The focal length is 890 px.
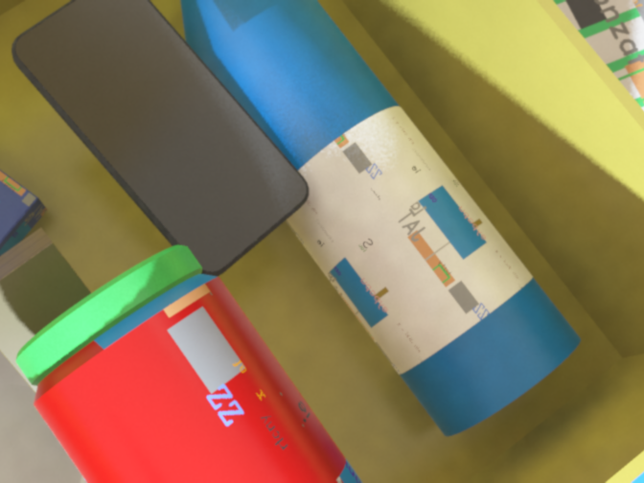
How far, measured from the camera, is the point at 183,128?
0.438 metres

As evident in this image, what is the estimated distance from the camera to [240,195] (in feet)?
1.438

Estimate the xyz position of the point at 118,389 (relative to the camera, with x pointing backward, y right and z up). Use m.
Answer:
(-0.317, -0.073, -0.053)

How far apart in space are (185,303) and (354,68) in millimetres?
191

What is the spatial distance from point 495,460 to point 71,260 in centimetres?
26.9

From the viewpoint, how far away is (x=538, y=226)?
52.0cm

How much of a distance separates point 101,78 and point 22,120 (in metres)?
0.116

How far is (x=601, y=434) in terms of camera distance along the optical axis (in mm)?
411

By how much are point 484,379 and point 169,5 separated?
29.9 centimetres

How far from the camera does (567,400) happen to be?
522mm

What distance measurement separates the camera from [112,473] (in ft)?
1.061

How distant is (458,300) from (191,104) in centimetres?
16.4

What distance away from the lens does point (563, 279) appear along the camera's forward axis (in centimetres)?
53.5

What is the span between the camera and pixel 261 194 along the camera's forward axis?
44.1cm

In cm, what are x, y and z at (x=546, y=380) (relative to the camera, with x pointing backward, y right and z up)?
(-52.3, 13.1, -8.1)

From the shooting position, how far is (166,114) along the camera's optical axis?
0.437m

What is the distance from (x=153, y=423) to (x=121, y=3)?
0.748 feet

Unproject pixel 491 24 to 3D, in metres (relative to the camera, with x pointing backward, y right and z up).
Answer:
(-0.431, 0.081, 0.105)
